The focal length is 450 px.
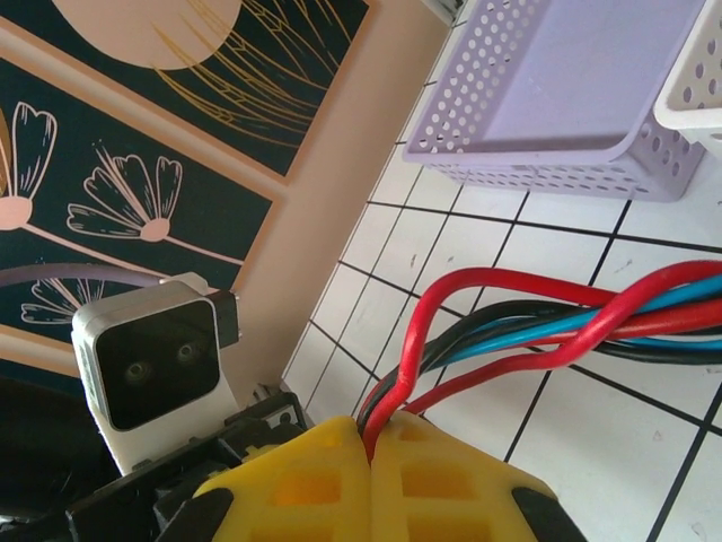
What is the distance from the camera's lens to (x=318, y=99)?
0.701 m

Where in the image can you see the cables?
[587,322]

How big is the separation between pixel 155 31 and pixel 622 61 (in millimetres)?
560

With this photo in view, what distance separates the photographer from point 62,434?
8.06 inches

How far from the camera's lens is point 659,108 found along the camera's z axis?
24.2 cm

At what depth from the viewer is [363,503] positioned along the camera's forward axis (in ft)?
0.197

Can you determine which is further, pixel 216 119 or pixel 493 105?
pixel 216 119

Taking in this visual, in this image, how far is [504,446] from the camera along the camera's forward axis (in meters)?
0.331

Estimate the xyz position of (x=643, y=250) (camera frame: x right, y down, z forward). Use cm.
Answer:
(19.5, -1.8, 30.4)

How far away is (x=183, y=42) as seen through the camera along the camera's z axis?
1.988 feet

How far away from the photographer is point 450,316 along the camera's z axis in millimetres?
434

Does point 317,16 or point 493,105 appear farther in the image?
point 317,16

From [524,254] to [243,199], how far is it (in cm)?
44.5

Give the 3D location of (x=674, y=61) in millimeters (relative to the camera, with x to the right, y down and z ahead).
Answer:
(175, -119, 246)

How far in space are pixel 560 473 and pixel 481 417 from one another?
7.8 cm

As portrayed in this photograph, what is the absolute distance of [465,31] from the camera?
0.465 metres

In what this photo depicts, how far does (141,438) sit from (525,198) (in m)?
0.369

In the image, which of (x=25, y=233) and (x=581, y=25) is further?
(x=25, y=233)
